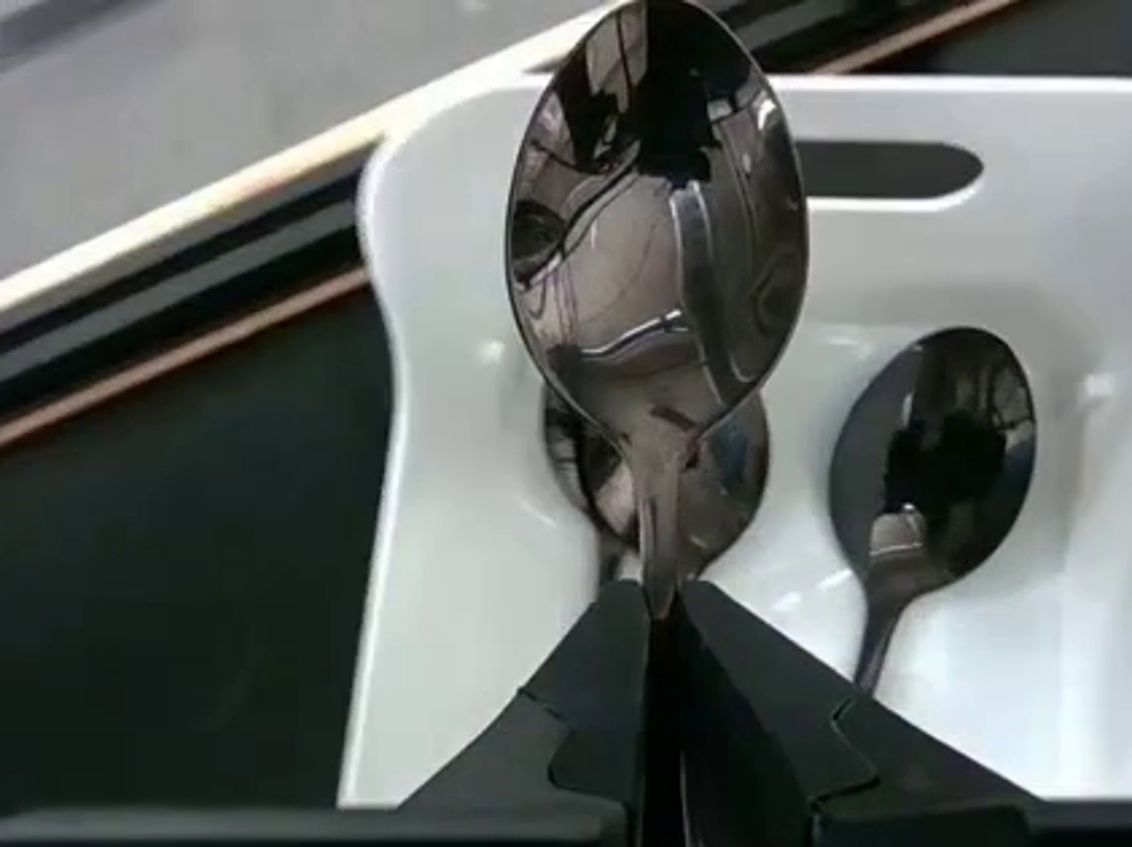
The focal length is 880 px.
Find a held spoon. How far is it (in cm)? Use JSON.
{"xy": [654, 221], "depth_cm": 10.3}
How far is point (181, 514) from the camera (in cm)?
24.5
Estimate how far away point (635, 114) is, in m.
0.103
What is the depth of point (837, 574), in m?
0.193
